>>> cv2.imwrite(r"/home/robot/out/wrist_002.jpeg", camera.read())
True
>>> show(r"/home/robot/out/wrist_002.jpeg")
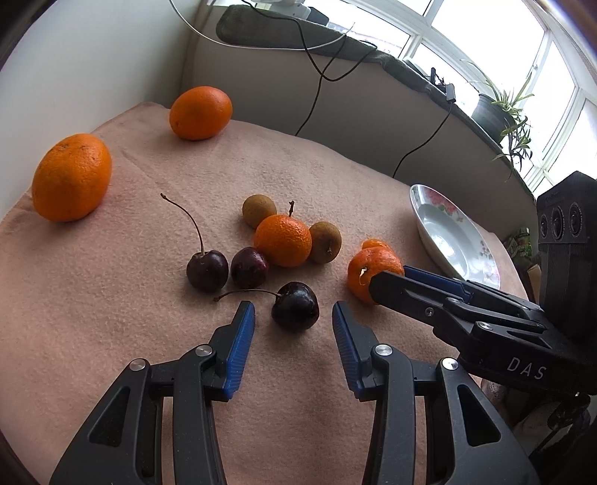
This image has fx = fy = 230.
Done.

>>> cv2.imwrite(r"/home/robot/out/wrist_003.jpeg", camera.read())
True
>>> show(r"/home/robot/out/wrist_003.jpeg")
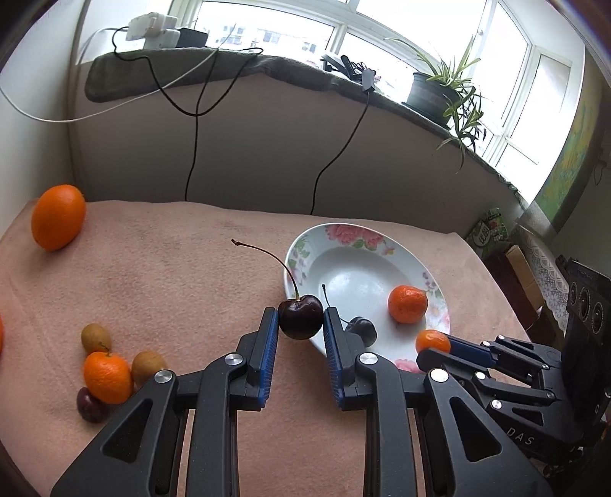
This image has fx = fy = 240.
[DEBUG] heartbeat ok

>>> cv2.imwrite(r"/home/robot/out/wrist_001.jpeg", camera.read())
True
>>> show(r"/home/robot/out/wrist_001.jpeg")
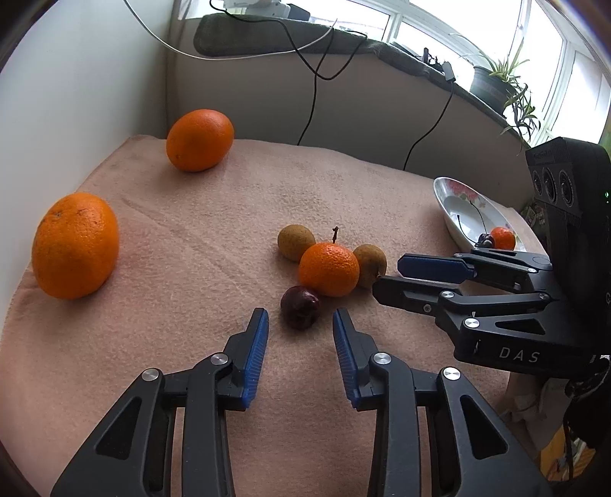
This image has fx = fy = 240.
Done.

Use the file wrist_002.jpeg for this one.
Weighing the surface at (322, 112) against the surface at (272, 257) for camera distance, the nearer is the surface at (272, 257).
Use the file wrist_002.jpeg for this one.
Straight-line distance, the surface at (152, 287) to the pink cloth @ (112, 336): 0.038 m.
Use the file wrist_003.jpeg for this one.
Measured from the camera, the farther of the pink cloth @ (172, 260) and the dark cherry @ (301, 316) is the pink cloth.
